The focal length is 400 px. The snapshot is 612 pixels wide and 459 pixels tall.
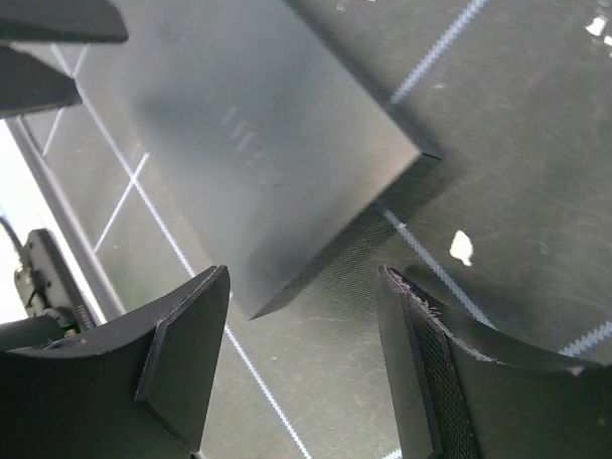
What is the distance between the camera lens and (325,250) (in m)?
0.149

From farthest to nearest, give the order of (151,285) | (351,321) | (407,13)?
(151,285) > (351,321) > (407,13)

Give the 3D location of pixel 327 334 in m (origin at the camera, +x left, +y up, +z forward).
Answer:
(-0.010, -0.047, 0.174)

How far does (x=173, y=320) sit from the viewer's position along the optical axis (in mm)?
92

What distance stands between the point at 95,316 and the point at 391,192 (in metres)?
0.245

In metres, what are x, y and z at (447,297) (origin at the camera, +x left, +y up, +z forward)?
(-0.052, -0.025, 0.144)

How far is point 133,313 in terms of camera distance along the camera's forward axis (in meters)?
0.096

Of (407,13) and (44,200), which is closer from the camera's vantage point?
(407,13)

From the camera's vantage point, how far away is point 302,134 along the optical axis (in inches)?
5.81

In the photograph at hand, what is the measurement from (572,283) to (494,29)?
87 mm

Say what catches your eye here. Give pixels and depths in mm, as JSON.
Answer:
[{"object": "switch", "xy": [267, 142], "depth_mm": 158}]

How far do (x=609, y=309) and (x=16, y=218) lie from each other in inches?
16.74

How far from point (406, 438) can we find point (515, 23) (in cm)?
13.3

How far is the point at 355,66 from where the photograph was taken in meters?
0.160

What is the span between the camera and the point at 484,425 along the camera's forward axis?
6.2 cm

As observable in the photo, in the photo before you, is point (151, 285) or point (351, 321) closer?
point (351, 321)

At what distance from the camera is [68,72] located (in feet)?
0.948

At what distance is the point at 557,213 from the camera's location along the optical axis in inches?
4.86
